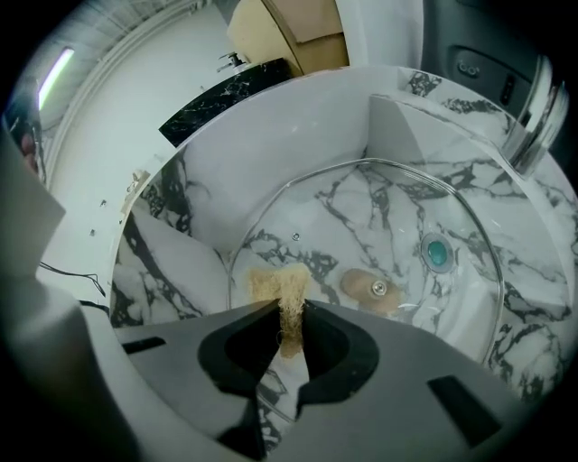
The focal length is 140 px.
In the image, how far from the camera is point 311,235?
0.656 feet

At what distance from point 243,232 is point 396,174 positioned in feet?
0.887

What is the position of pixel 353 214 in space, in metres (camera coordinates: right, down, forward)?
(0.096, -0.028, 0.197)

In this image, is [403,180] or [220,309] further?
[403,180]

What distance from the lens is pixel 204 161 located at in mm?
110

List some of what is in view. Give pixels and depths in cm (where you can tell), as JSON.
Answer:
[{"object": "sink", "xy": [299, 125], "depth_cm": 13.0}, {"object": "glass lid", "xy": [406, 226]}]

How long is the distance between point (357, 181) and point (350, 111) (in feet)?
0.380

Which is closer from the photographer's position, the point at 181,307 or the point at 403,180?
the point at 181,307

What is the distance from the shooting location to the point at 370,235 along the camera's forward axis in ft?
0.577

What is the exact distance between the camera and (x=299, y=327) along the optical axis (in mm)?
95

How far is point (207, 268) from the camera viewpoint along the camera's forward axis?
16.2cm

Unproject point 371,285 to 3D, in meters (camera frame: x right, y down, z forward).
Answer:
(0.081, 0.052, 0.119)

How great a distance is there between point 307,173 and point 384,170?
0.143 m

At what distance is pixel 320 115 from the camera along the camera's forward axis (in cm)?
13.0

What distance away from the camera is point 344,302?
0.491 feet

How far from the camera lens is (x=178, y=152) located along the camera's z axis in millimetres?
91

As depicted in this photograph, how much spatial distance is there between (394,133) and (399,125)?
0.015 metres
